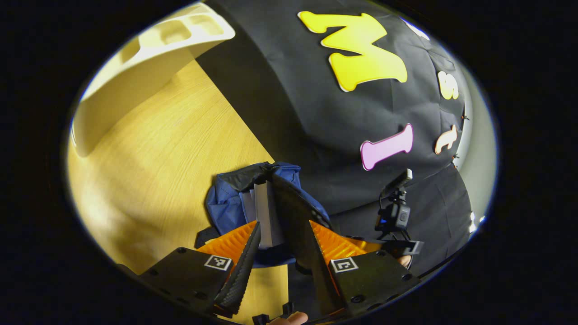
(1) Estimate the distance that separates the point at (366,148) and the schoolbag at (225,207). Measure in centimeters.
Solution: Approximately 52.1 cm
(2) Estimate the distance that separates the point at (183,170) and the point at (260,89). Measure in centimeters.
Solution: Approximately 30.6 cm
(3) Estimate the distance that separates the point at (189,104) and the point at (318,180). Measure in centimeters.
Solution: Approximately 59.8 cm
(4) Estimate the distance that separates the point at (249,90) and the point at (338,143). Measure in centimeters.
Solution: Approximately 35.8 cm
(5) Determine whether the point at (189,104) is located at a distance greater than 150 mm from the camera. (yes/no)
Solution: Yes
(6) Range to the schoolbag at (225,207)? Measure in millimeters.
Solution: Approximately 235 mm
